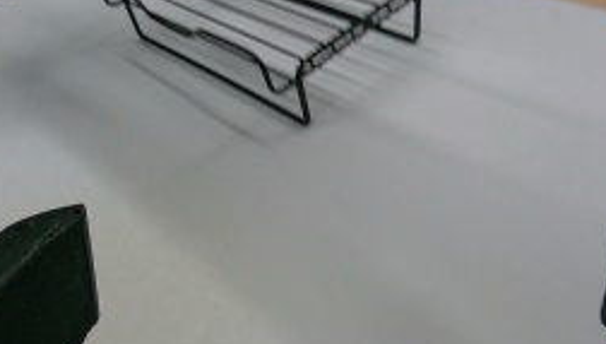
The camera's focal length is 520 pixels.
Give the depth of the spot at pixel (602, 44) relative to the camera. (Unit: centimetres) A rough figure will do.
Approximately 33 centimetres
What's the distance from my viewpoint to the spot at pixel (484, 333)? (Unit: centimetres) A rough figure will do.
Approximately 21 centimetres
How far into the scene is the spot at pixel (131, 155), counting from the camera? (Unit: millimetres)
Approximately 321 millimetres
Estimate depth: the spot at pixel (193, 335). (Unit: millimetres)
Approximately 225 millimetres
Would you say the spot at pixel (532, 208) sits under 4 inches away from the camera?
No
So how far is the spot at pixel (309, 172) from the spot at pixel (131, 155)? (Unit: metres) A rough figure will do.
Approximately 0.11 metres
